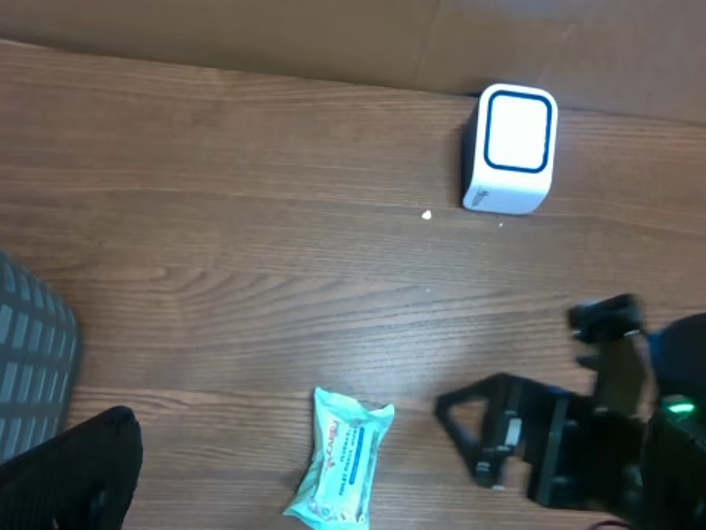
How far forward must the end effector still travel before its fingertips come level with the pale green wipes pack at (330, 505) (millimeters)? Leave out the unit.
212

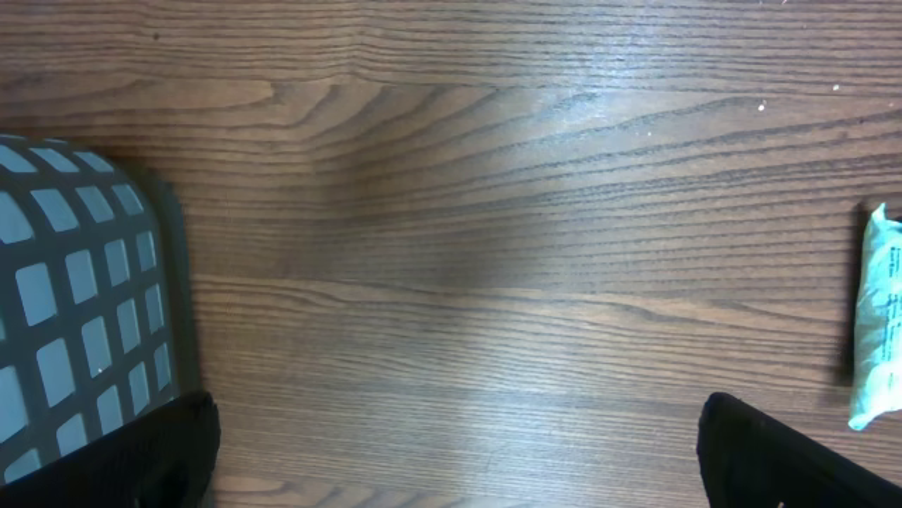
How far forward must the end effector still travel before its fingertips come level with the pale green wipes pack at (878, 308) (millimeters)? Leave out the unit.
152

